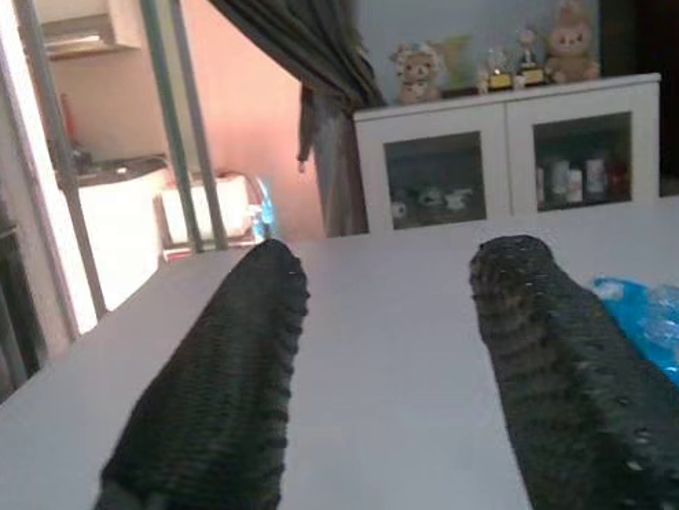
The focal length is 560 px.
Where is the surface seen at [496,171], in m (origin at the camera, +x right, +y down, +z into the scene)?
(0.357, -0.191, 1.273)

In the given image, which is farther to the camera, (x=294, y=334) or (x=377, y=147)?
(x=377, y=147)

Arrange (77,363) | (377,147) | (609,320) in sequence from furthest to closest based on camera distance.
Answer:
(377,147), (77,363), (609,320)

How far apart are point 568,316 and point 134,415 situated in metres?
0.054

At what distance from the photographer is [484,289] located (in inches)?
3.76

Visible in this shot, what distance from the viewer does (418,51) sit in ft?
4.559

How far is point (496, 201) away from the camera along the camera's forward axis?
4.236 ft

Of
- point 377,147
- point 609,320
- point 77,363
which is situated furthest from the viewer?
point 377,147

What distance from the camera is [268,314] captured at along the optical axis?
0.079 metres

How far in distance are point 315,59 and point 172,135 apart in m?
0.443

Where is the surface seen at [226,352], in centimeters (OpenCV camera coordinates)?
(-1.4, 1.2, 6.8)

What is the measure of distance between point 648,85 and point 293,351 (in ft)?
4.537

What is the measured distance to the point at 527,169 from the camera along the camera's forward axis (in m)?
1.272

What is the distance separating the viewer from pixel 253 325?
0.074m

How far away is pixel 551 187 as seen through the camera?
131.4cm

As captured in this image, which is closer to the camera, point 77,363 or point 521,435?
point 521,435

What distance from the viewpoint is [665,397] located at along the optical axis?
0.201 ft

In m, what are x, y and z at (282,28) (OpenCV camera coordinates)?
(-0.146, -0.577, 1.410)

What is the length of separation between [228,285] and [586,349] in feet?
0.164

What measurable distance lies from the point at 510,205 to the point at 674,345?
93.5cm

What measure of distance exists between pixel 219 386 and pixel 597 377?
42 mm

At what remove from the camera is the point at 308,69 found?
4.709 feet

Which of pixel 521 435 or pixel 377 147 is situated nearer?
pixel 521 435
